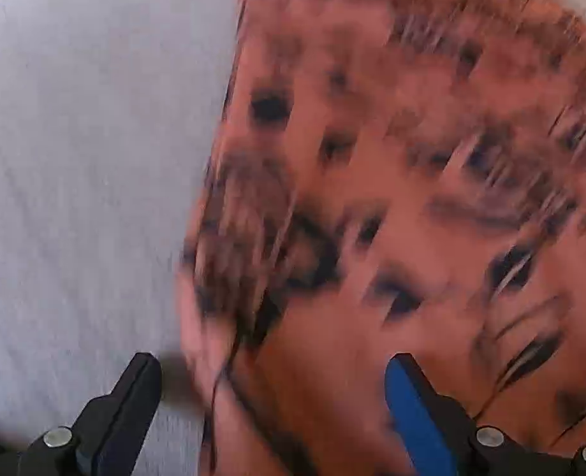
i need the depth for the surface at (571, 382)
4.9 inches
Tell me the distance from the viewpoint to the surface at (541, 87).
8.8 inches
Distance of the surface at (214, 87) from the lens?
6.7 inches
Estimate how far from the lens the orange floral garment at (451, 202) is.
5.9 inches
I'm trying to figure out how much farther back the surface at (123, 71) is than the surface at (428, 216). Any idea?
0.9 inches
Between the surface at (569, 462) and the orange floral garment at (451, 202), what's the distance?
4.3 inches
Which is at a greater distance from the camera, the surface at (260, 411) or the surface at (569, 462)?
the surface at (260, 411)
How much distance lies between the surface at (214, 87) and the surface at (571, 382), point to point?
8.1 inches
